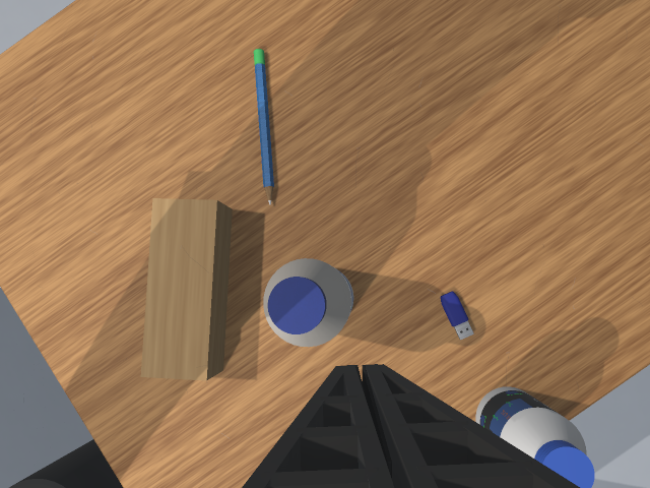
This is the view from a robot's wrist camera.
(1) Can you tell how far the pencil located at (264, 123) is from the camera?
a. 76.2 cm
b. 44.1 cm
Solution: b.
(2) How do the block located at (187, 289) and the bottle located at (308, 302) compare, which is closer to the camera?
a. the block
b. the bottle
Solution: b.
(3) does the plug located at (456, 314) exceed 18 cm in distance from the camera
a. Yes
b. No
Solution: a.
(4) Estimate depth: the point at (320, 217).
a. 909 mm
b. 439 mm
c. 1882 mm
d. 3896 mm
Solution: b.
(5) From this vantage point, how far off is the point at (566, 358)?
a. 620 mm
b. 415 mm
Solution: b.
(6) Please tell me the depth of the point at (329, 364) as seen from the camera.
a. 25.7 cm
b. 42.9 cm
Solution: b.
